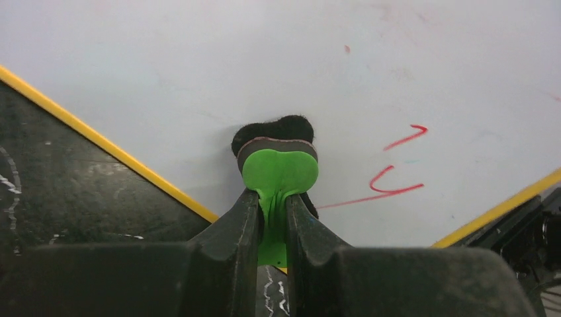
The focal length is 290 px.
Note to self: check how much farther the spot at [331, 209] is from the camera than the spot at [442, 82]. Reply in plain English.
The difference in camera distance, the spot at [331, 209] minus the spot at [442, 82], is 1.1 inches.

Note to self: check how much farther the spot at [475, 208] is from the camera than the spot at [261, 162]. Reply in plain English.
The difference in camera distance, the spot at [475, 208] minus the spot at [261, 162], is 1.2 inches.

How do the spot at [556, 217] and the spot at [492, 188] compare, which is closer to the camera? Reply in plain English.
The spot at [556, 217] and the spot at [492, 188] differ in depth, and the closer of them is the spot at [492, 188].

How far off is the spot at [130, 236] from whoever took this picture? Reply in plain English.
The camera depth at the spot at [130, 236] is 6.0 inches.

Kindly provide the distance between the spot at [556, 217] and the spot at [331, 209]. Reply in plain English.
Straight-line distance, the spot at [556, 217] to the spot at [331, 209]: 13.3 inches.

